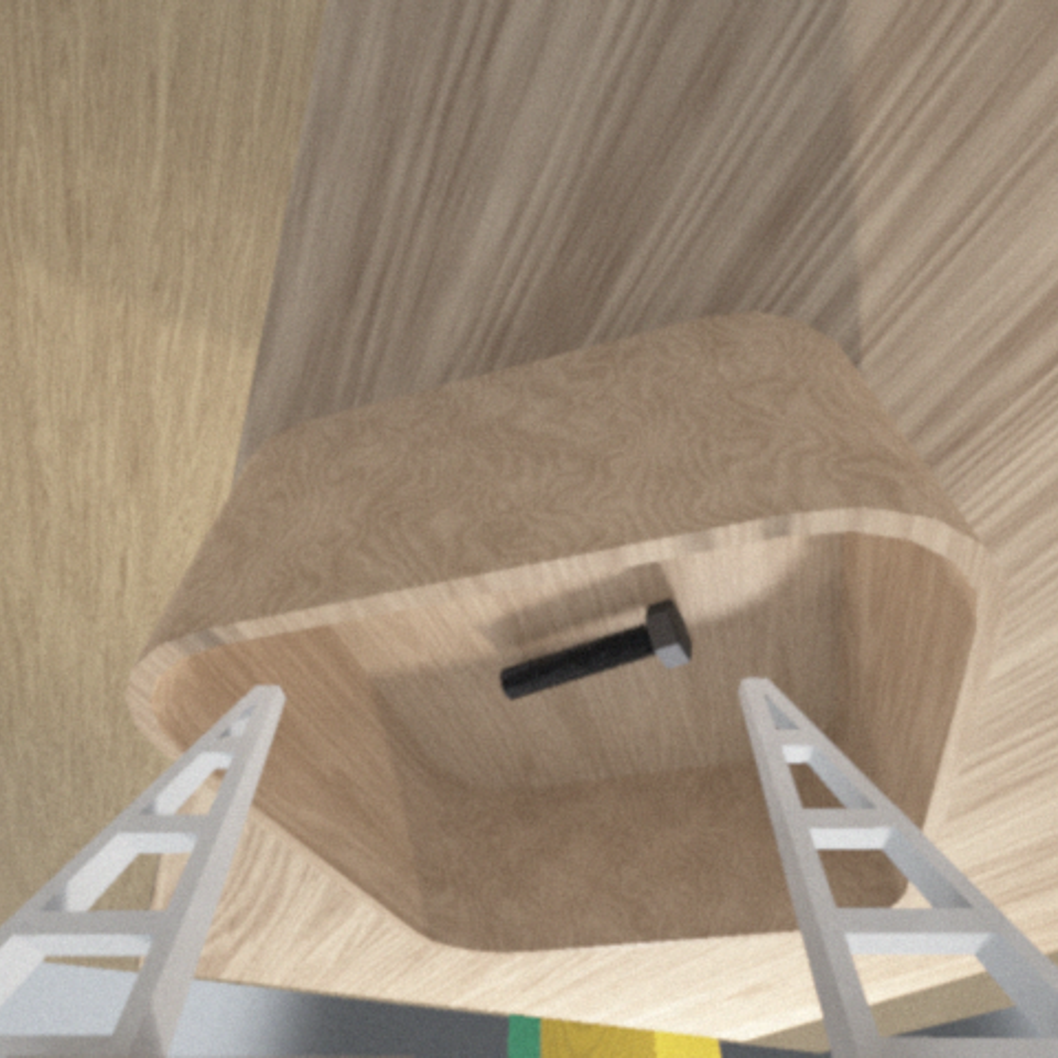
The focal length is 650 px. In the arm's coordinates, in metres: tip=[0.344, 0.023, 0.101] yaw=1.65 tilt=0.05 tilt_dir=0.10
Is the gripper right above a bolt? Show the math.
Bolt: at (605, 653)
Where the gripper would land: (517, 480)
Gap right in the image ≈ 0.026 m
Gap up in the image ≈ -0.063 m
Image right, in the arm's axes = (cos(yaw), sin(yaw)) = (cos(1.65), sin(1.65)) = (-0.079, 0.997)
Image up, in the arm's axes = (-sin(yaw), cos(yaw)) = (-0.997, -0.079)
Move = gap right * image right + gap up * image up = 0.026 * (-0.079, 0.997) + (-0.063) * (-0.997, -0.079) = (0.061, 0.031) m
New position = tip + move = (0.344, 0.023) + (0.061, 0.031) = (0.405, 0.054) m
Length of the move = sqrt(0.061^2 + 0.031^2) = 0.068 m
Lined up (within 0.02 m)? 0.068 >= 0.02, so no
